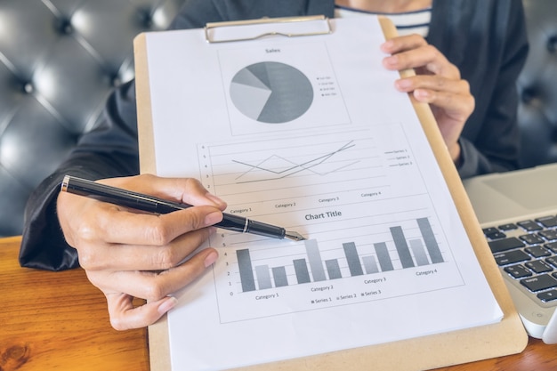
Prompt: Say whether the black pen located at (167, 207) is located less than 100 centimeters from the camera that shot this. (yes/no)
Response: Yes

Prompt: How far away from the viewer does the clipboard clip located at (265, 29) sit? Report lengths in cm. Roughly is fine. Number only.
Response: 65

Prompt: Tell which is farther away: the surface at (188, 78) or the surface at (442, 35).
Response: surface at (442, 35)

